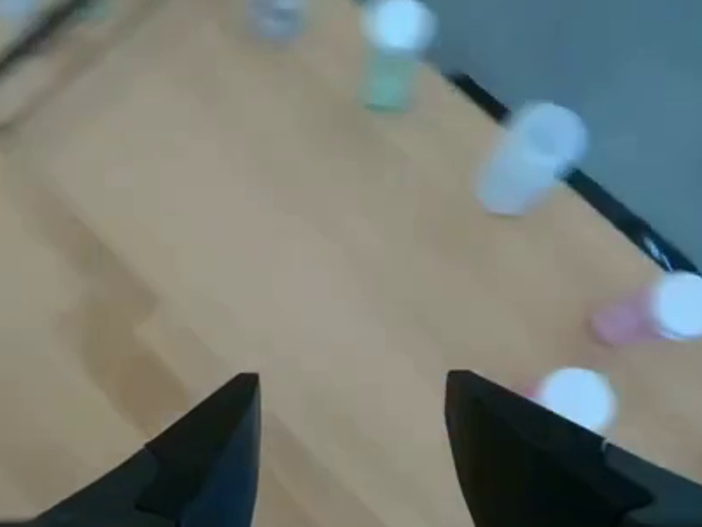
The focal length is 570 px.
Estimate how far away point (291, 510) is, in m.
0.417
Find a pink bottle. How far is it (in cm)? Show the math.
Pixel: (673, 312)
Edges: (654, 282), (659, 338)
Span in pixels = sqrt((659 - 654)**2 + (338 - 282)**2) = 56 px
True span ~ 2.3 cm
Distance from the camera = focal length * true span / span in pixels = 570 * 2.3 / 56 = 23.4 cm
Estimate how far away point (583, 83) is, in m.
1.376
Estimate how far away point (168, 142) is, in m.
0.310
